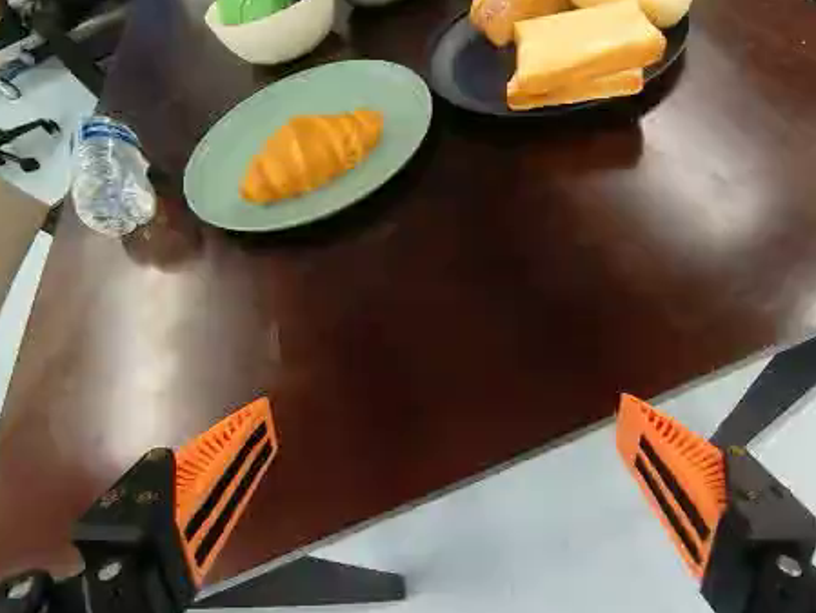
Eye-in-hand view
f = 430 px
Q1. In the camera view, does sliding the croissant toward the bottle located at [113, 199] mean moving it left or right?
A1. left

Q2. If a sideways scanning beam hits the bottle located at [113, 199] after the croissant, is it travelling toward the left or right?
A2. left

